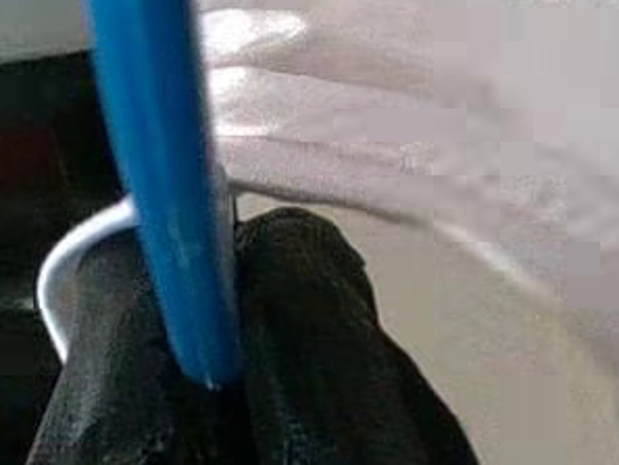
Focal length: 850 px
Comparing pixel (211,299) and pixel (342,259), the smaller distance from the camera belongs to pixel (211,299).
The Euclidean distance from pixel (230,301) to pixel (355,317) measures 13 mm.
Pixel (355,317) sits 72 mm from the camera.
